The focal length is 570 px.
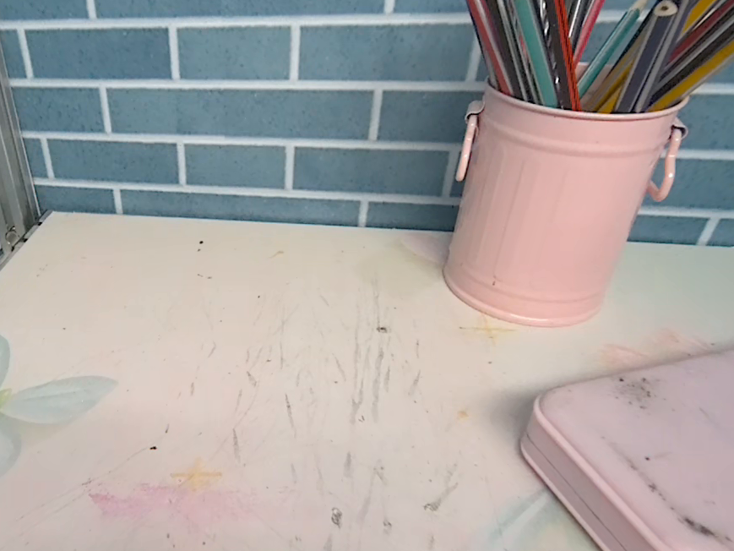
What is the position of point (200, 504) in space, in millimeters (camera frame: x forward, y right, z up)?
(240, -74, -97)

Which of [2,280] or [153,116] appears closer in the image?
[2,280]

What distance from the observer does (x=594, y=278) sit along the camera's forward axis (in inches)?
14.94

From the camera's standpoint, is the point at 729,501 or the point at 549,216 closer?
the point at 729,501

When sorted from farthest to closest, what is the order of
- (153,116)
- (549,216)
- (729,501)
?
1. (153,116)
2. (549,216)
3. (729,501)

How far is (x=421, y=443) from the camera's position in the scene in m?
0.291

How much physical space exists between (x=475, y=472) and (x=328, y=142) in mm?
282

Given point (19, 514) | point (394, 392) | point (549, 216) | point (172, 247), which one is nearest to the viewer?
point (19, 514)

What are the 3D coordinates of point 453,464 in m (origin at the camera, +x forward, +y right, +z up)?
(0.283, 0.037, -0.084)

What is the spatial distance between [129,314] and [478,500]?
0.742 ft

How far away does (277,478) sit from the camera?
0.260m

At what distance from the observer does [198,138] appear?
0.471 m

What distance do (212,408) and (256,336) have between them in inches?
2.48

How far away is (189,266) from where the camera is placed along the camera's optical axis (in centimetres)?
39.8

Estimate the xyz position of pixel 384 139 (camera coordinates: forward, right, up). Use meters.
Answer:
(0.480, 0.008, 0.097)

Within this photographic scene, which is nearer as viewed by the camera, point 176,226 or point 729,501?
point 729,501

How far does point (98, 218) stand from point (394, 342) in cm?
26.9

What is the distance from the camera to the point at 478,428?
0.305m

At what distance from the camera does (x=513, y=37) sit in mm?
321

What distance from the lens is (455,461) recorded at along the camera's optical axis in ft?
0.934

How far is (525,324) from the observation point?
38.4cm

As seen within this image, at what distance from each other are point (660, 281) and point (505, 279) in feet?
0.403

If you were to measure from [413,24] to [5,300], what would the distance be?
0.338m
